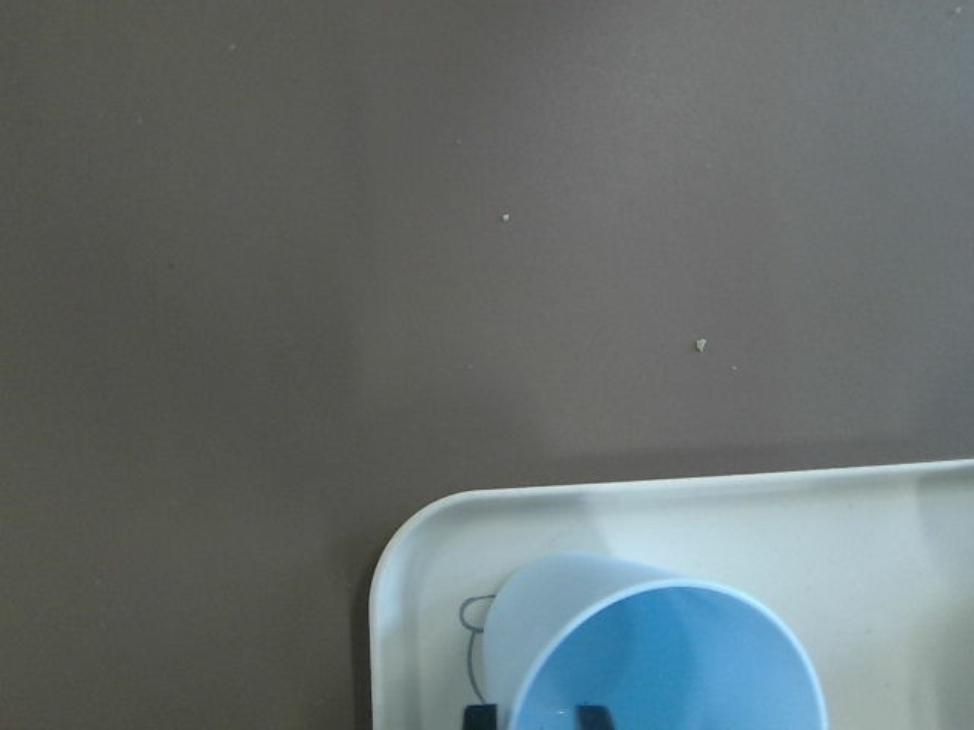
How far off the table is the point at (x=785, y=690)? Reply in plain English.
It's 0.047 metres up.
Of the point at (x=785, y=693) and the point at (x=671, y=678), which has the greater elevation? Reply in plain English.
It's the point at (x=785, y=693).
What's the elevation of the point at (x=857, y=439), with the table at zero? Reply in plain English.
It's 0.000 metres up.
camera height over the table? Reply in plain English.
It's 0.240 metres up.
